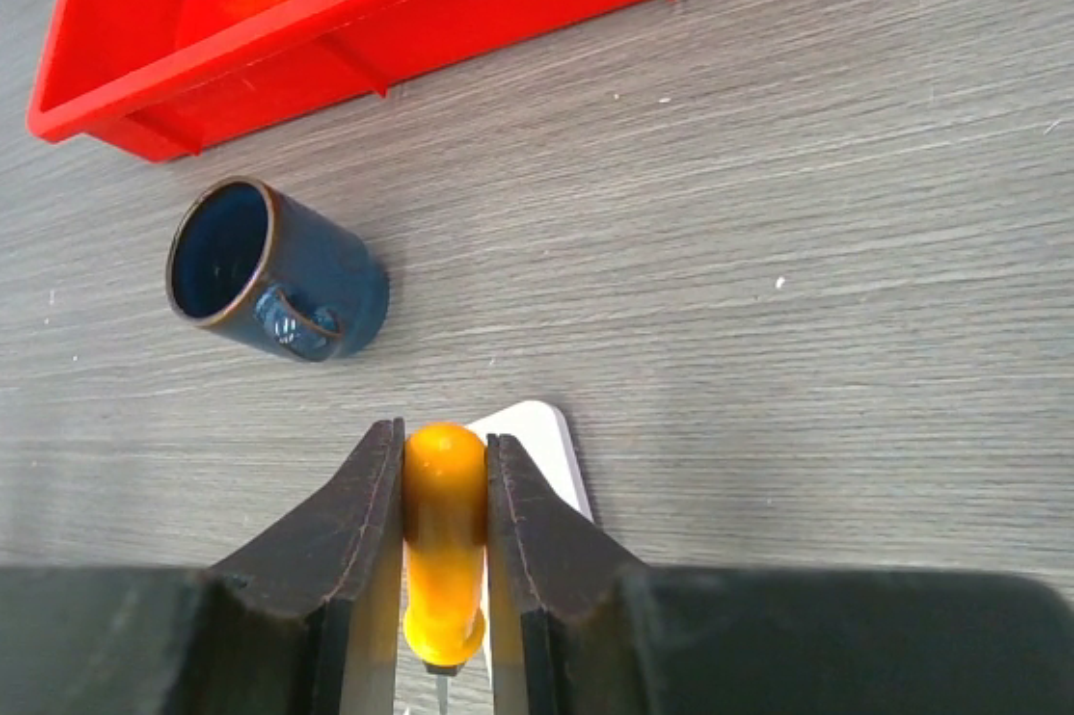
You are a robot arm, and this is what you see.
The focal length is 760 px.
Suppose the camera faces due south. Is the screwdriver located at (446, 457) on the east or west side of the blue mug located at (261, 270)? Answer in JSON.

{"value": "west"}

Suppose each object is pasted where the other one was. Is the screwdriver located at (446, 457) now to the left or right of the blue mug located at (261, 270)? Answer in JSON.

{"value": "left"}

Sorting objects by depth in ascending order, with depth measured from the camera, which comes last, the blue mug located at (261, 270) or the screwdriver located at (446, 457)? Answer in JSON.

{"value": "the blue mug"}

